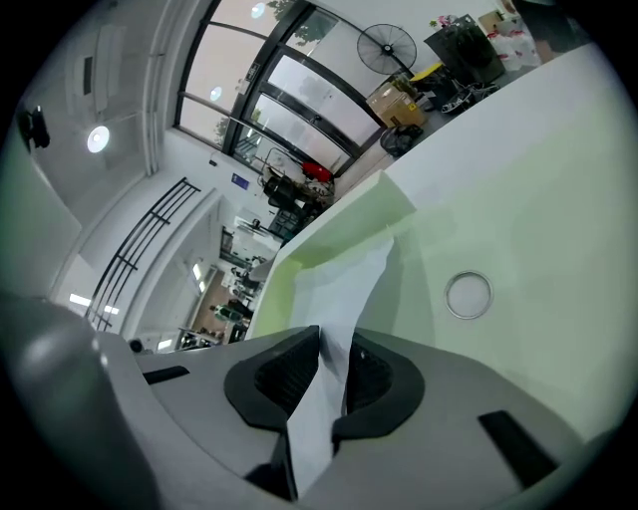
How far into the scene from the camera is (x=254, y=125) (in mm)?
2323

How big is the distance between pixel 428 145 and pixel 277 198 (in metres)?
2.297

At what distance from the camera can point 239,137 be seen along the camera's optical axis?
2.537 metres

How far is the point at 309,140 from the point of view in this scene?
2.564m

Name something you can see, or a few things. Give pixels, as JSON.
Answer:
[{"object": "sheet", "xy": [350, 283]}, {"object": "green folder", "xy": [518, 220]}, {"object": "small ring", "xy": [468, 296]}]

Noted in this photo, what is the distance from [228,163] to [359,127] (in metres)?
2.862

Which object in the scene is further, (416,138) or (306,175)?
(306,175)

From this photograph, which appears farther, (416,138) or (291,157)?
(291,157)

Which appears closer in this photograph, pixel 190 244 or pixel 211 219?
pixel 190 244

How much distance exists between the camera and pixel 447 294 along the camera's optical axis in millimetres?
82

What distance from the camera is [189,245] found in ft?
10.348

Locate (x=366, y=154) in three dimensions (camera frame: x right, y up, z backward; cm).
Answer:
(73.5, 184.9, -246.2)

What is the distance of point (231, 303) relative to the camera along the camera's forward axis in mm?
2793

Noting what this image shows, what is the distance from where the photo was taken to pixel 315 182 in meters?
2.808

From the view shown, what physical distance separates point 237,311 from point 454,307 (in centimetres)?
360.9

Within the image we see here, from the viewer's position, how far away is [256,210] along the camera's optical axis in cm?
372.6

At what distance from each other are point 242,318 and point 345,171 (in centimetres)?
385.7

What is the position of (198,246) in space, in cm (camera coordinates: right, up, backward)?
(-403.7, 24.1, -392.1)
